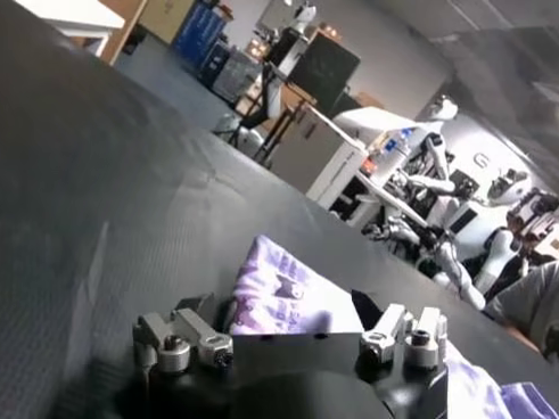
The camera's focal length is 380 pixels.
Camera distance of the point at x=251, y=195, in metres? 0.458 metres or so.
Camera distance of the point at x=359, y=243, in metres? 0.604 metres or so.
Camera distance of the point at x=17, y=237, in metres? 0.181 metres or so.
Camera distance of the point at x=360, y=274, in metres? 0.480 metres or so.
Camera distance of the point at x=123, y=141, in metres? 0.351 metres or so.
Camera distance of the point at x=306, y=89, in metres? 2.192 metres or so.
